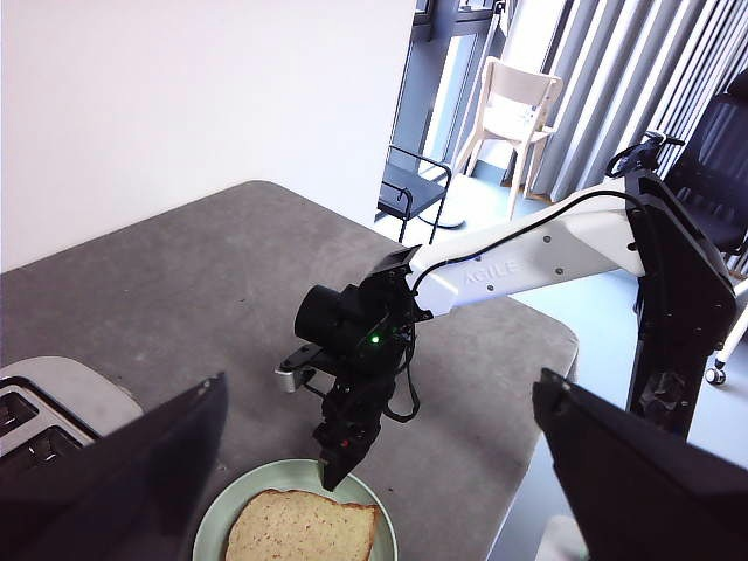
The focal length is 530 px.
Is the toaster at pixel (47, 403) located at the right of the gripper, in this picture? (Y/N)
N
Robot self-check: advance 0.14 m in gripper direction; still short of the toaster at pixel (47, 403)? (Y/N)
Y
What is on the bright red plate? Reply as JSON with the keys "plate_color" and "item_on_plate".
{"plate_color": "pale green", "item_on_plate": "slice of bread"}
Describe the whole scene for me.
A robot arm with white and black sections reaches over a dark grey table, with its gripper at a pale green plate holding a slice of bread. Part of a toaster is visible at the left edge of the table. In the background there are a light-coloured chair, grey curtains and a white wall.
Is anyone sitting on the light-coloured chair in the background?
No, that chair is empty.
